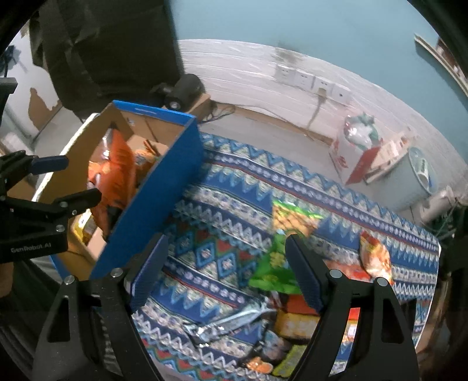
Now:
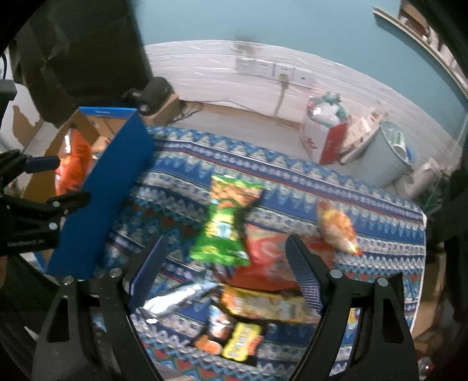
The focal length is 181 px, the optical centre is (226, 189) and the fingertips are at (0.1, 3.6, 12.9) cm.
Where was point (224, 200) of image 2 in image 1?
[289, 230]
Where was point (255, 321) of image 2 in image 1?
[304, 342]
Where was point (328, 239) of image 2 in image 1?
[369, 269]
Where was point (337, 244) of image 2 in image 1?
[375, 274]
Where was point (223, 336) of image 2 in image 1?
[277, 357]
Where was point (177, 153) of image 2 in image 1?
[232, 169]
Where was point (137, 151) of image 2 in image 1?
[188, 162]
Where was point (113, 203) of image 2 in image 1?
[158, 218]
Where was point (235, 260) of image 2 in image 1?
[293, 288]
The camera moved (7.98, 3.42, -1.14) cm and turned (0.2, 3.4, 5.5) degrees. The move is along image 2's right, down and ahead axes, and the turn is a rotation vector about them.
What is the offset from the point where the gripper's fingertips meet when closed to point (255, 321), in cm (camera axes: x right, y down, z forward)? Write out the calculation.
Match in image 1: (304, 342)
Lens distortion: too large to triangulate
Estimated depth ≈ 18.0 cm
Right of the camera ≈ 3.6 cm
Down from the camera ≈ 16.4 cm
Offset = (right, down, depth) - fingertips = (3.6, 16.4, 18.0) - (0.1, 3.6, 12.9) = (3.5, 12.8, 5.1) cm
If I closed now, would that point be between the fingertips? no
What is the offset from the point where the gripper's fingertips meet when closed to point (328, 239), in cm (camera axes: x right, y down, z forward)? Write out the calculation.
Match in image 1: (369, 269)
Lens distortion: too large to triangulate
Estimated depth ≈ 21.9 cm
Right of the camera ≈ 14.4 cm
Down from the camera ≈ 7.0 cm
Offset = (right, down, depth) - fingertips = (14.4, 7.0, 21.9) - (0.1, 3.6, 12.9) = (14.3, 3.4, 9.0) cm
If I closed now, would that point be between the fingertips? no
